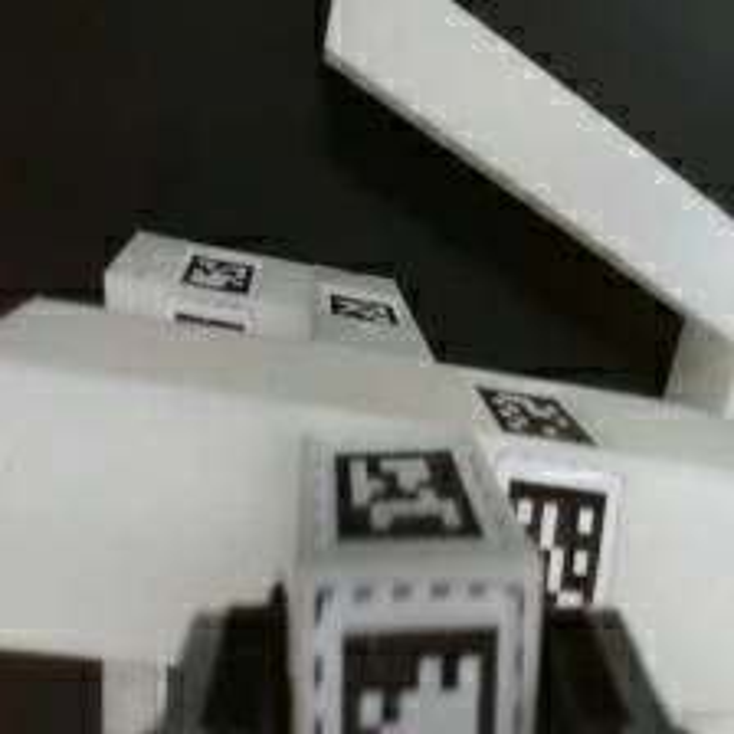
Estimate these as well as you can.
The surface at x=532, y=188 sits 162 millimetres from the camera.
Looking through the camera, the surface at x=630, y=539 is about 99 millimetres away.
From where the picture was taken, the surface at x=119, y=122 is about 176 millimetres away.
